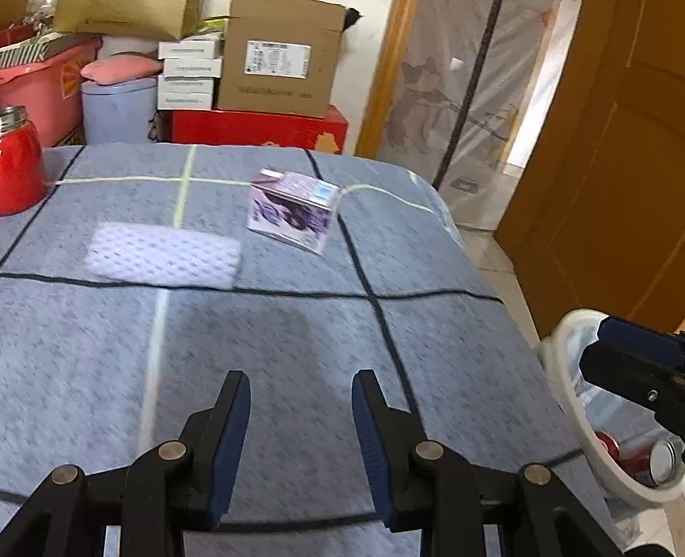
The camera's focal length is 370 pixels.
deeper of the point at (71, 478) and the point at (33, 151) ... the point at (33, 151)
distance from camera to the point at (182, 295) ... 0.239 m
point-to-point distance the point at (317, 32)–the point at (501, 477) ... 0.796 m
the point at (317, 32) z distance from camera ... 0.638 m
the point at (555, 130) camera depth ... 1.218 m
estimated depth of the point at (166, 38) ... 0.554 m
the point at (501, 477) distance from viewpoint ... 0.072 m
